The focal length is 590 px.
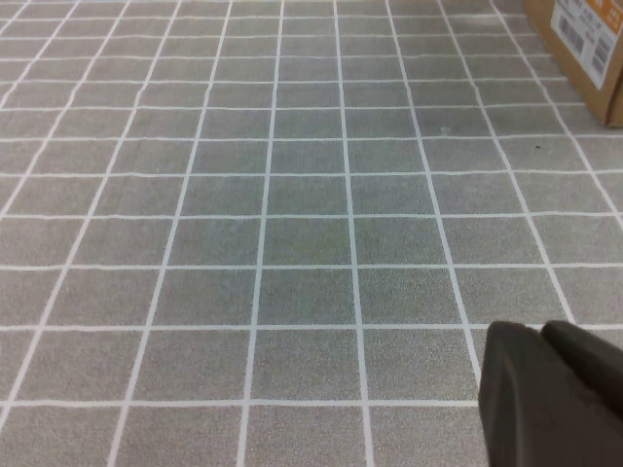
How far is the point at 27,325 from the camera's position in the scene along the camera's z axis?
279 mm

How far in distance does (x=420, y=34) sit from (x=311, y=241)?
0.900ft

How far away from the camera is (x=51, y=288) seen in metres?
0.30

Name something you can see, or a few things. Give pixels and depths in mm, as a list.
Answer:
- white label [589,40]: 408 mm

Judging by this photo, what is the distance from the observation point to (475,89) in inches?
17.11

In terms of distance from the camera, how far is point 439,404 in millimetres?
244

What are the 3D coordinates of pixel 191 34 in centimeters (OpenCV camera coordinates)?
(-10.1, -18.3, 51.2)

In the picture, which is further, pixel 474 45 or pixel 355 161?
pixel 474 45

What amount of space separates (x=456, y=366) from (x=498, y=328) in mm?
156

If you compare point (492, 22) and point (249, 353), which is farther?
point (492, 22)

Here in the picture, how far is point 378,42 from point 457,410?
0.35 meters

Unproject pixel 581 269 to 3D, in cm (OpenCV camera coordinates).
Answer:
(13.7, 1.2, 29.9)

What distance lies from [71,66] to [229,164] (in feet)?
0.63

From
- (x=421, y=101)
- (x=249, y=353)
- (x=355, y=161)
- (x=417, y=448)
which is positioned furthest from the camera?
(x=421, y=101)

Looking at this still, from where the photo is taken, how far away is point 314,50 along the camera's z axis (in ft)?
1.60

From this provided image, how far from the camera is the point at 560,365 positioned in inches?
3.60

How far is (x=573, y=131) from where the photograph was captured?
390 millimetres

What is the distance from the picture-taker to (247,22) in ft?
1.73
